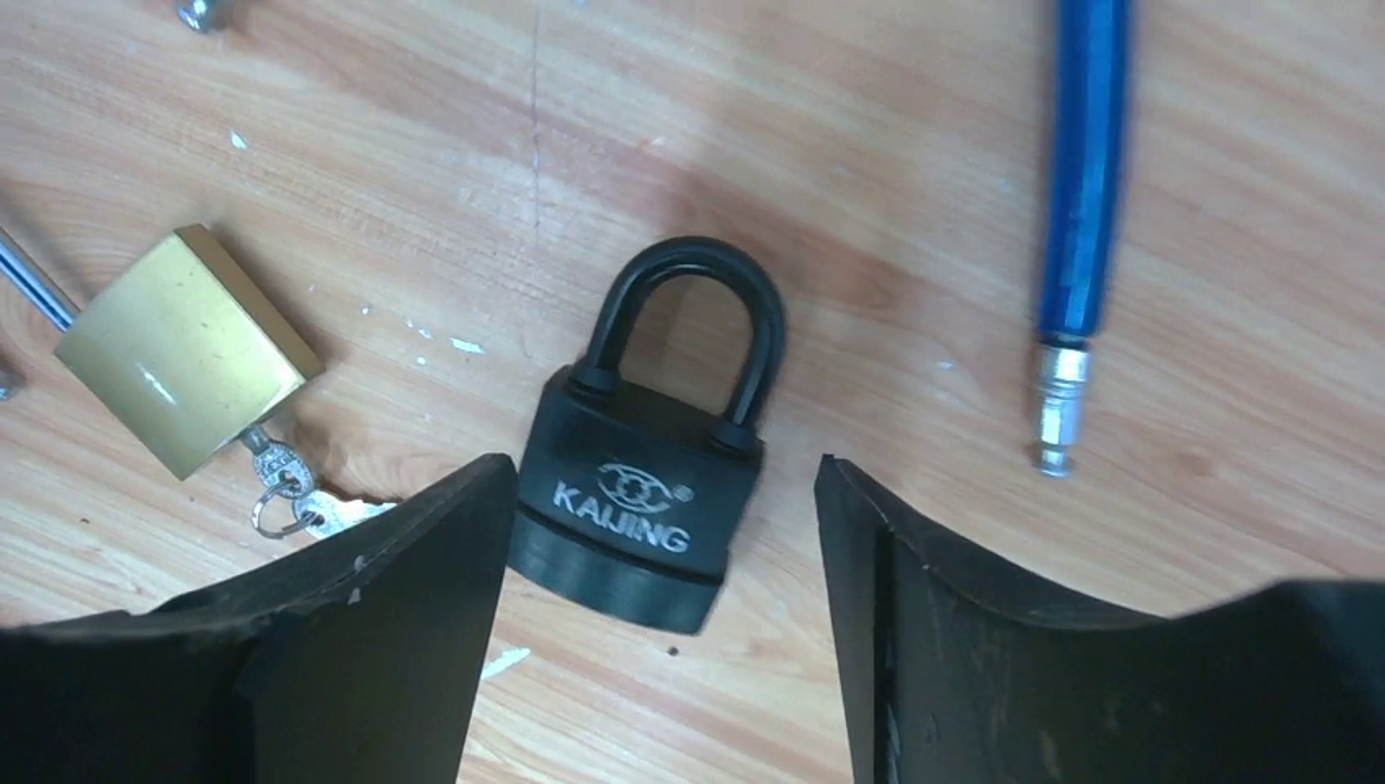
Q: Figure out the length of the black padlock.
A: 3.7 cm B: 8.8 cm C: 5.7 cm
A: B: 8.8 cm
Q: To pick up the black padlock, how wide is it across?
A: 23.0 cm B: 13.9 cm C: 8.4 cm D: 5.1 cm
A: D: 5.1 cm
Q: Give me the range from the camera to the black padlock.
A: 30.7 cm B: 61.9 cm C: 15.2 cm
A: C: 15.2 cm
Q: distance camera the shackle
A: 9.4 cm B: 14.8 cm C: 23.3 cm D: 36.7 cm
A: B: 14.8 cm
